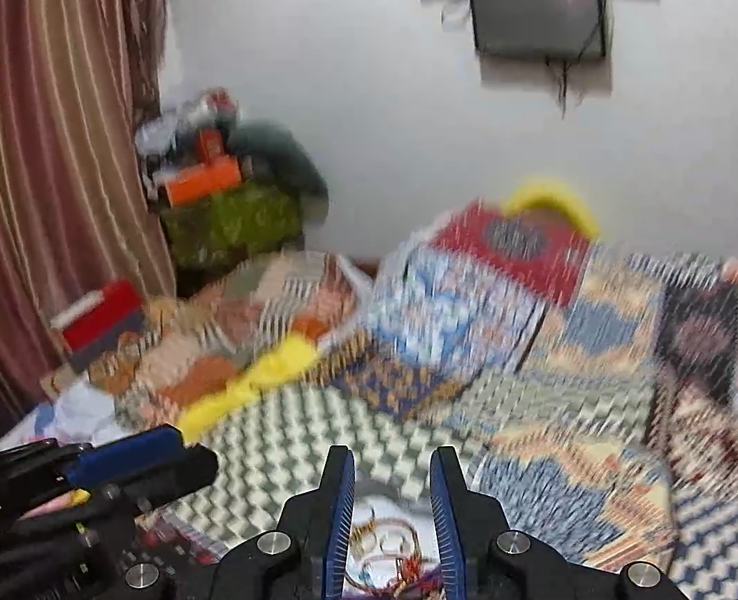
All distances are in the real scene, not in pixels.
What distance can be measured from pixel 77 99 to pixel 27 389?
1.197m

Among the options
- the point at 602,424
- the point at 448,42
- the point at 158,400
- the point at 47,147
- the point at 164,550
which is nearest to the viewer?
the point at 164,550

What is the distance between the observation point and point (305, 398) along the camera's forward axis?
1.356 feet

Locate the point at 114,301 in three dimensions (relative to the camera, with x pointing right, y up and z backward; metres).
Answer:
(-0.738, 0.018, -1.105)

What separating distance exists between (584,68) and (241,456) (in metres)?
1.317

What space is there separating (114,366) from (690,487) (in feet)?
3.396

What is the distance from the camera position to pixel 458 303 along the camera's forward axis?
0.585 metres

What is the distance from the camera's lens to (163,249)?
173.2 centimetres

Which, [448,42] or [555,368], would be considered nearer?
[555,368]

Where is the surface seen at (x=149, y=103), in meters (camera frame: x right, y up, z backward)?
(-1.060, 0.986, -1.754)

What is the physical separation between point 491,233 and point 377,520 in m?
0.544

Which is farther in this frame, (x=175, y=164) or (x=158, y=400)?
(x=175, y=164)

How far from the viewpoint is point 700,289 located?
0.544 m

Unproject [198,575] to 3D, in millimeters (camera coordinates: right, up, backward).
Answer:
(-33, -51, -65)

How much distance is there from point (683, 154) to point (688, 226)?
235 millimetres

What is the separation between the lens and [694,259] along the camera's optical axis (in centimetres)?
58.4

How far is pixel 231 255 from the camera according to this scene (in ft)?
4.684

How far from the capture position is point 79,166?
145.3 cm

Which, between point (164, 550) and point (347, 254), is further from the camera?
point (347, 254)

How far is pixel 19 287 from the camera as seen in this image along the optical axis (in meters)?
1.269

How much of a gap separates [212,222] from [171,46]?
114.6cm

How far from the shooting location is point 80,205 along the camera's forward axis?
1475 mm

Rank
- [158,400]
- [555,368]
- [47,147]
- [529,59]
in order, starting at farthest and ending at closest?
1. [47,147]
2. [529,59]
3. [158,400]
4. [555,368]
